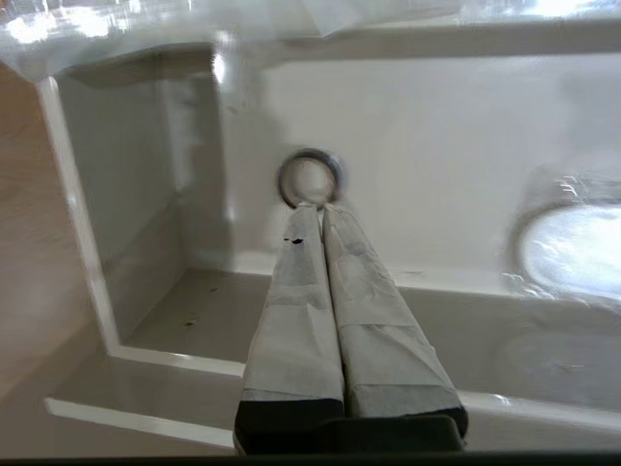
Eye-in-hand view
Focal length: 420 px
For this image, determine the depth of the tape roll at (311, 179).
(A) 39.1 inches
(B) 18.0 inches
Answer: B
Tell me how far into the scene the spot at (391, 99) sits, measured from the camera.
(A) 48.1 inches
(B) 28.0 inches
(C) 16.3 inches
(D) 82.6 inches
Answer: C
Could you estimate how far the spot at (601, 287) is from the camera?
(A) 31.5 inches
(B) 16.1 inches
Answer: B
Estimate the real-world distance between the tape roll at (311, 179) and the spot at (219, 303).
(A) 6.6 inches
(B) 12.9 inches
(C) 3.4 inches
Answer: A
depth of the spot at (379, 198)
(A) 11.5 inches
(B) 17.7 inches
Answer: B
